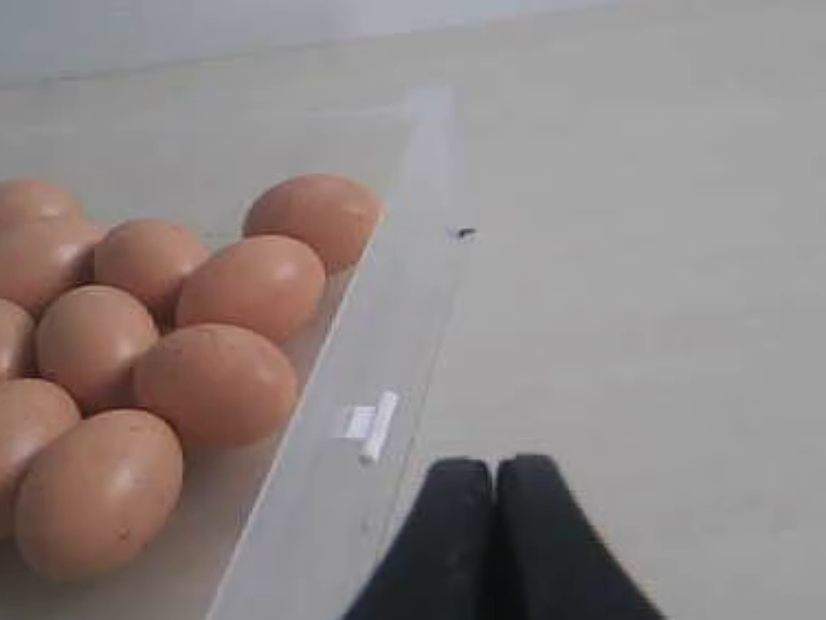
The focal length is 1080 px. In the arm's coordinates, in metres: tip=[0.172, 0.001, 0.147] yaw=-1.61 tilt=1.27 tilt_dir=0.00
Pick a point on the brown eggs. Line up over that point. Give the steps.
Brown eggs: pixel (99, 346)
Where the gripper would land: below the picture
Error right in the picture ≈ -0.147 m
Error up in the picture ≈ 0.202 m
Picture right, in the arm's axes = (cos(yaw), sin(yaw)) = (cos(-1.61), sin(-1.61)) = (-0.039, -0.999)
Picture up, in the arm's axes = (-sin(yaw), cos(yaw)) = (0.999, -0.039)
Move = error right × picture right + error up × picture up = -0.147 × (-0.039, -0.999) + 0.202 × (0.999, -0.039) = (0.208, 0.139) m
New position = tip + move = (0.172, 0.001) + (0.208, 0.139) = (0.380, 0.140) m
Distance to move = √(0.208² + 0.139²) = 0.250 m
Lined up already (within 0.02 m)? 0.250 ≥ 0.02, so no
